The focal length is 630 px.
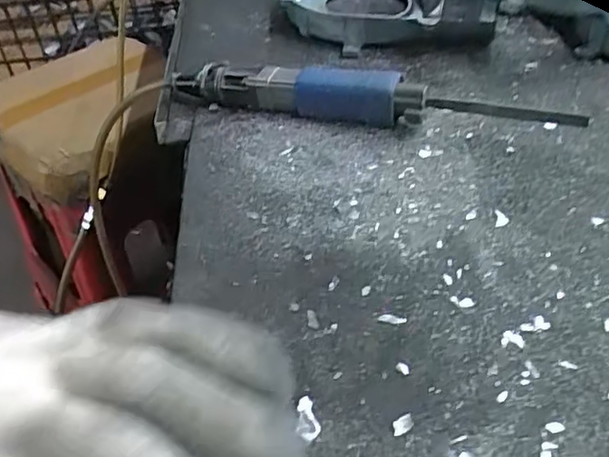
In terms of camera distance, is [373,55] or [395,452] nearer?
[395,452]

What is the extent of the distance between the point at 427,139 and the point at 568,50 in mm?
186

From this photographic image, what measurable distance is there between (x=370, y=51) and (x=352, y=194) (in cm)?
19.0

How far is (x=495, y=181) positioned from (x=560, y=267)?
0.235ft

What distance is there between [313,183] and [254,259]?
0.069m

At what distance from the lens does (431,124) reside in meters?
0.422

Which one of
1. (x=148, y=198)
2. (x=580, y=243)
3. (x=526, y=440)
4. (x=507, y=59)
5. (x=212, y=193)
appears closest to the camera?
(x=526, y=440)

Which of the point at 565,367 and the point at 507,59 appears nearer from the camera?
the point at 565,367

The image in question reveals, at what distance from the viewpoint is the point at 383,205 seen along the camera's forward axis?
0.372 meters

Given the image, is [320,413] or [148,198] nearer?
[320,413]

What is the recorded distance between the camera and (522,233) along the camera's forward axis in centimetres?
34.7

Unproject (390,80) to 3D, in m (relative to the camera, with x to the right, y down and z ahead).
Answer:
(0.056, -0.097, 0.414)

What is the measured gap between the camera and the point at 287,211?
0.378 m

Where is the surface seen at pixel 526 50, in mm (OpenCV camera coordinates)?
(180, -144, 509)

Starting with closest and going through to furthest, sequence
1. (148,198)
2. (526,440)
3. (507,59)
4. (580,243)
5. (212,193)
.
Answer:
(526,440) → (580,243) → (212,193) → (507,59) → (148,198)

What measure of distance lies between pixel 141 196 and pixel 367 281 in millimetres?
808

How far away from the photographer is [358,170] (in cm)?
39.8

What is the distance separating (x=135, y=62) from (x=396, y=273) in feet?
2.535

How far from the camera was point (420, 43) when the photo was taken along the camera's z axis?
0.507m

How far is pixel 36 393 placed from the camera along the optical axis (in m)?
0.183

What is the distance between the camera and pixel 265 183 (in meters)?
0.398

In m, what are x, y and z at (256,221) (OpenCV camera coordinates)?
(-0.028, -0.004, 0.376)

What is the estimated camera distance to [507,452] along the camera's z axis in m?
0.257
